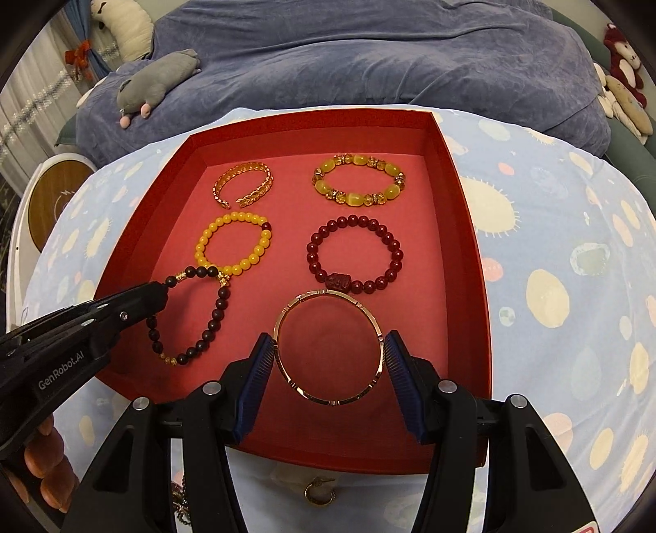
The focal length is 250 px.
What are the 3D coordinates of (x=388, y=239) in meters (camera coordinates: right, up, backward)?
(0.040, 0.025, -0.169)

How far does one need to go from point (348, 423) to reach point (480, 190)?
8.28 inches

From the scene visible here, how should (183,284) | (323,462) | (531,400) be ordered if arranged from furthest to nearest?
(183,284) → (531,400) → (323,462)

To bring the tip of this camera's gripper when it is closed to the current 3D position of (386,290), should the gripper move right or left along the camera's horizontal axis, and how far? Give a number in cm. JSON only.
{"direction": "right", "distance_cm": 3.5}

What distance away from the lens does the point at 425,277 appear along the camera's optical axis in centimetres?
15.7

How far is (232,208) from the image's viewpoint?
21.2 centimetres

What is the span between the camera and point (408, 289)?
156 millimetres

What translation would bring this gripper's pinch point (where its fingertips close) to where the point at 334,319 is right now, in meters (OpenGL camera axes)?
(0.002, 0.010, -0.024)

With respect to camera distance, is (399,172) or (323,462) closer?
(323,462)

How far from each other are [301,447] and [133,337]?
0.161 metres

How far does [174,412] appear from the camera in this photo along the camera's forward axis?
64 mm

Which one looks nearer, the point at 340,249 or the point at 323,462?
the point at 323,462

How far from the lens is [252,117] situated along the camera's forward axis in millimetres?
302

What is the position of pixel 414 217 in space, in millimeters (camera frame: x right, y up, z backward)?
(64, 44, -181)

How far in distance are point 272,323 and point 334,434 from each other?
0.078 m

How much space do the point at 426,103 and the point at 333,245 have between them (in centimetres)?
66.5

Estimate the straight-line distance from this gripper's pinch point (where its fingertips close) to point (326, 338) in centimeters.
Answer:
2.0

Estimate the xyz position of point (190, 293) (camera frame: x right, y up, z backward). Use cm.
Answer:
(-10.7, -1.4, -17.5)

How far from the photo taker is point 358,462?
85 millimetres

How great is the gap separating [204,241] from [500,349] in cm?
23.3

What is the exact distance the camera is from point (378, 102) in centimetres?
58.6

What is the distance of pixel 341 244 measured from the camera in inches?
7.00

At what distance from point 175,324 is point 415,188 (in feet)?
0.719

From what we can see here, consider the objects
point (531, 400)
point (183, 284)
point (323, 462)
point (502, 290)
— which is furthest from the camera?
point (183, 284)

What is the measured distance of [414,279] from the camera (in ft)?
0.520

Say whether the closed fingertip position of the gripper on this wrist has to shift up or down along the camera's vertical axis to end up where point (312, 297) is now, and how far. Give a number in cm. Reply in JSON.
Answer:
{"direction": "up", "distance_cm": 2.3}

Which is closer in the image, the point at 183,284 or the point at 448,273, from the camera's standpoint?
the point at 448,273
